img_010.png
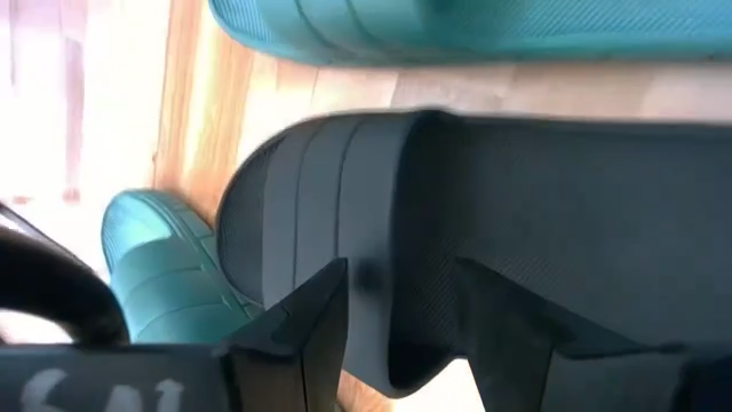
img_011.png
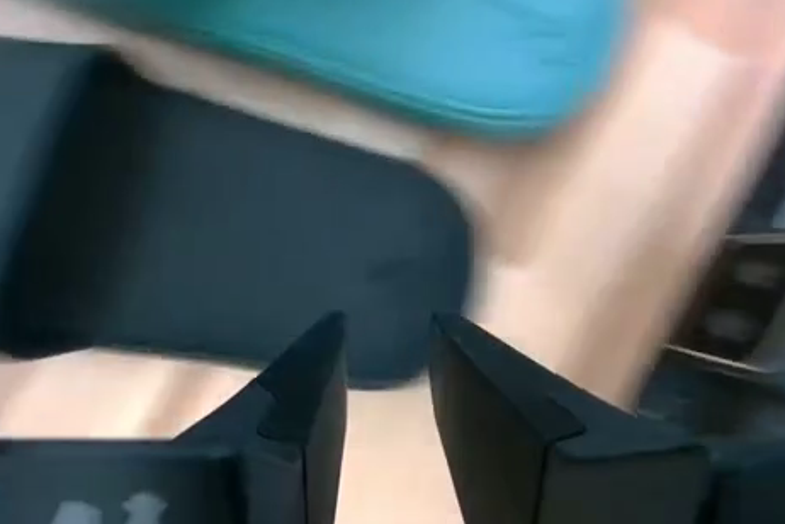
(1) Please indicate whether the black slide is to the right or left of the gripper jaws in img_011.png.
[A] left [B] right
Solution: A
